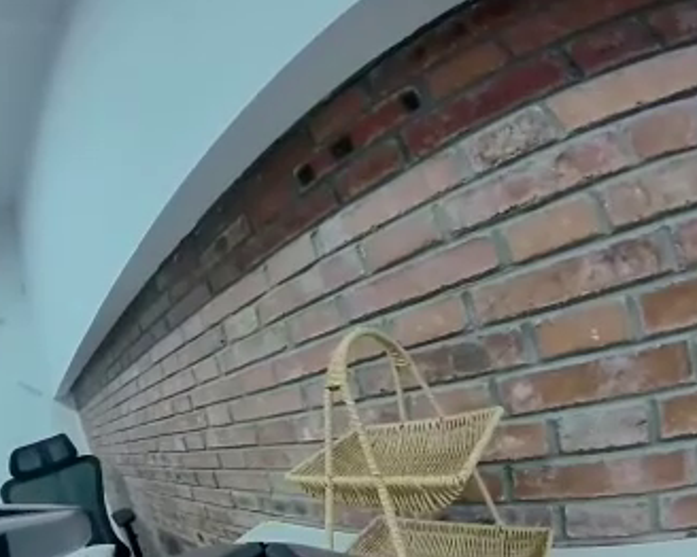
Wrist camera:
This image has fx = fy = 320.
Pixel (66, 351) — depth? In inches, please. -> ~41 inches
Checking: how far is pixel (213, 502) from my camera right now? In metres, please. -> ~0.71 metres
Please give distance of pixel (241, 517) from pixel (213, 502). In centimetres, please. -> ~13 centimetres
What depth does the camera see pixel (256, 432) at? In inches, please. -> ~24 inches
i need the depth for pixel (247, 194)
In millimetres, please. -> ~631 millimetres
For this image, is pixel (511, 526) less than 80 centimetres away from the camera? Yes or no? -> Yes
